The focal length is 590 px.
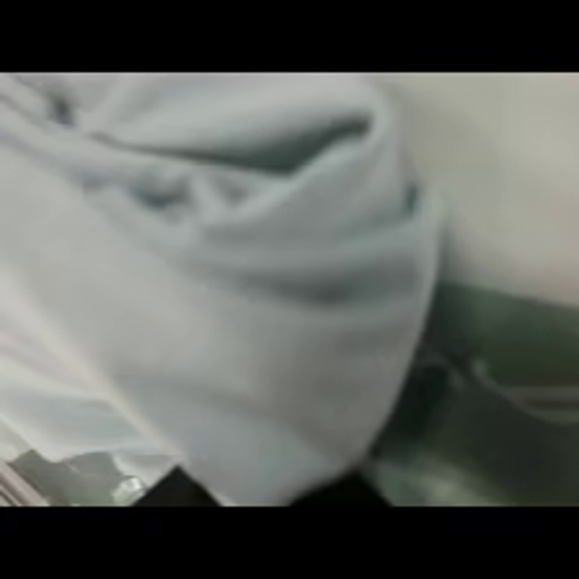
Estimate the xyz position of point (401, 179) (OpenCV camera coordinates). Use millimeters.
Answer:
(25, -24, 99)

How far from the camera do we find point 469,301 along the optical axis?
107 mm

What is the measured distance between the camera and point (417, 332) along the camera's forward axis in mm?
110

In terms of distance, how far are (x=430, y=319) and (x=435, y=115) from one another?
1.39 inches

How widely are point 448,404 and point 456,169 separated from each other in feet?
0.154

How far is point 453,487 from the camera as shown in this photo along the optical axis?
0.133 m

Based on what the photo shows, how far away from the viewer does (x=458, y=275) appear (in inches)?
4.08

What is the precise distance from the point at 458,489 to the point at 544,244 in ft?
0.210

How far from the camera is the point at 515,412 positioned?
0.114 m

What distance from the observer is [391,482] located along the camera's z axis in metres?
0.144

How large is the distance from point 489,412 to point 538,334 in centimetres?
2.3

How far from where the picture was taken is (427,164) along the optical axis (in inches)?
3.94

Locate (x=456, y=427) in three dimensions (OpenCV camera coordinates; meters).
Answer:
(0.042, 0.022, 0.123)

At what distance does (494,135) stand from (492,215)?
1.3 cm

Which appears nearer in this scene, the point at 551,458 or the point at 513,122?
the point at 513,122

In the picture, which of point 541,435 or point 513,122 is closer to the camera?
point 513,122

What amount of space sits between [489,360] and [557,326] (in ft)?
0.053

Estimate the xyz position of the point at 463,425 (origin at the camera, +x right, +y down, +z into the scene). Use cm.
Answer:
(4.4, 2.1, 12.3)

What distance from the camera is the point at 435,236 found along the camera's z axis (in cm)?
10.0

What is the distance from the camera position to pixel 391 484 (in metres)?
0.143
